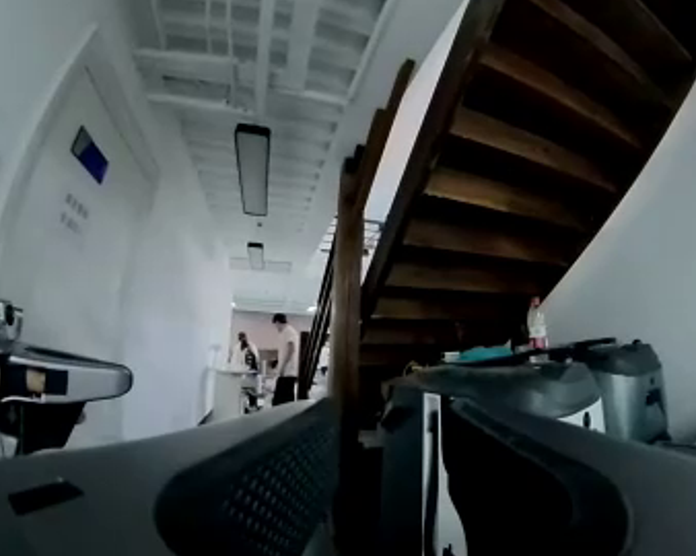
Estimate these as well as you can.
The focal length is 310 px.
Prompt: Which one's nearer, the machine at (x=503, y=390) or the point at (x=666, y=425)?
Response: the machine at (x=503, y=390)

